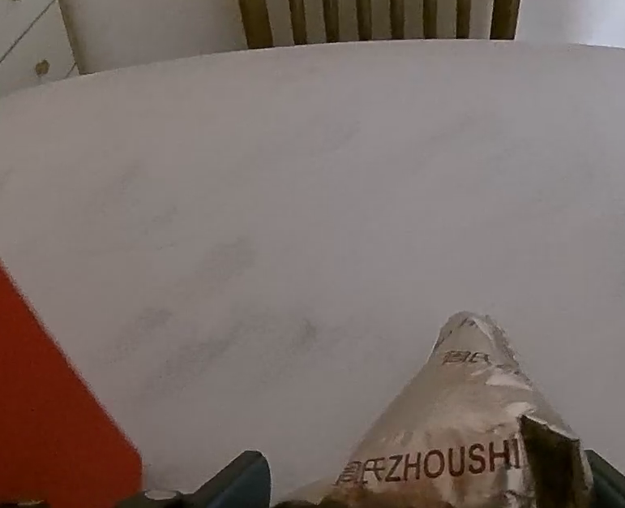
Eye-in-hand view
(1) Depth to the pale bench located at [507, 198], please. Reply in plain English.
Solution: 24.0 centimetres.
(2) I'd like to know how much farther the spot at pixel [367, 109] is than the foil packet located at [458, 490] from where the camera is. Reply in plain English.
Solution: Around 18.0 centimetres, I think.
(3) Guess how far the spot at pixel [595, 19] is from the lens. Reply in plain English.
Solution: The depth is 97.0 centimetres.
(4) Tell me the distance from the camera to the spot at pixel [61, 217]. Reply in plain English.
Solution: That's 27.1 centimetres.
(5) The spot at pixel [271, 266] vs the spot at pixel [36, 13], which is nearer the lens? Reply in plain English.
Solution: the spot at pixel [271, 266]
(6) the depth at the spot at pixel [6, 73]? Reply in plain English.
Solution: It's 76.4 centimetres away.
